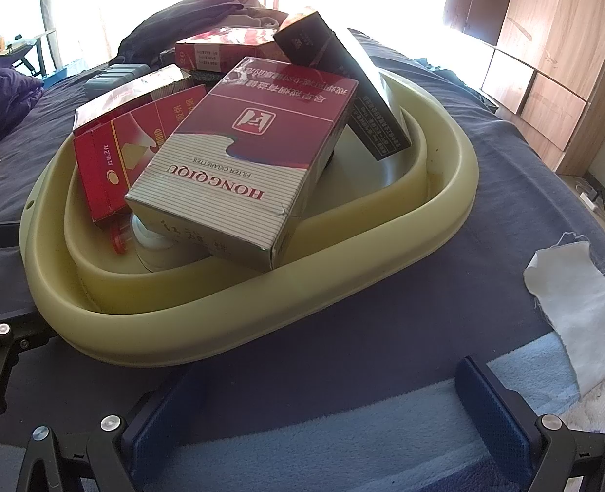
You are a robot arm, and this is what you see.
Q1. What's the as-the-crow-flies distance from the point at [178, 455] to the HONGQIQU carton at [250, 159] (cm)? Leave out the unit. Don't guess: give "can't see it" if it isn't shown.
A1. 9.9

